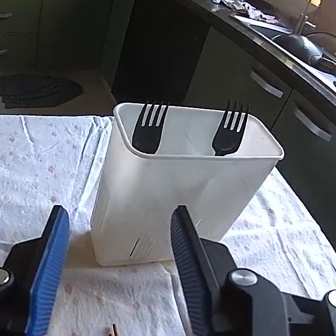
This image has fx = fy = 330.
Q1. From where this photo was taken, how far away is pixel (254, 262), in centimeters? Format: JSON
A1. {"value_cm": 39.3}

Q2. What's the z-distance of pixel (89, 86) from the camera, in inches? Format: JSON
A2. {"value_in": 77.4}

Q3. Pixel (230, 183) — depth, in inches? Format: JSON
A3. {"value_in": 10.9}

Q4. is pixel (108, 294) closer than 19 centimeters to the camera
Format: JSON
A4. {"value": false}

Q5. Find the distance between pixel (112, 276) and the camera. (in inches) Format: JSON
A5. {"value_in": 12.4}

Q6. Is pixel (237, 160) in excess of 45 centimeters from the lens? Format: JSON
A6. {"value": false}

